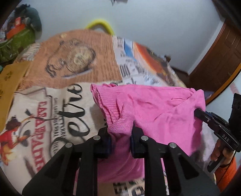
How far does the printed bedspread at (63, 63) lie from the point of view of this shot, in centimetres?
approximately 30.9 cm

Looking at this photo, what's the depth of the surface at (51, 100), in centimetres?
approximately 23.2 cm

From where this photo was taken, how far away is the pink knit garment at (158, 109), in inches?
approximately 5.4 in

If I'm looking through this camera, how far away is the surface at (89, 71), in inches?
approximately 12.0 in

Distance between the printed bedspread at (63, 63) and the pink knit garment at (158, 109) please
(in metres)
approximately 0.377 m

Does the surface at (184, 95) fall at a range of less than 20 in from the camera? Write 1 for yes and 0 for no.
1

